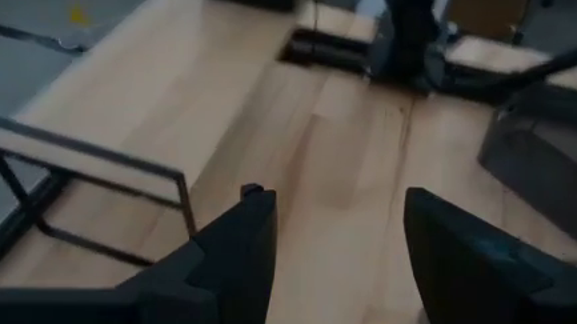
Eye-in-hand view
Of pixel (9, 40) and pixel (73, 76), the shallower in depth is pixel (73, 76).
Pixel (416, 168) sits five hundred eighty-two millimetres from the camera.
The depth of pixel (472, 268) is seventy-three millimetres.
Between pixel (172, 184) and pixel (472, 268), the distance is three hundred eighteen millimetres.
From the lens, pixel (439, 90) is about six hundred eighty-three millimetres away.
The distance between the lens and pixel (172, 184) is three hundred sixty-five millimetres.
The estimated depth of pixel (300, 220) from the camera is five hundred twenty-three millimetres.
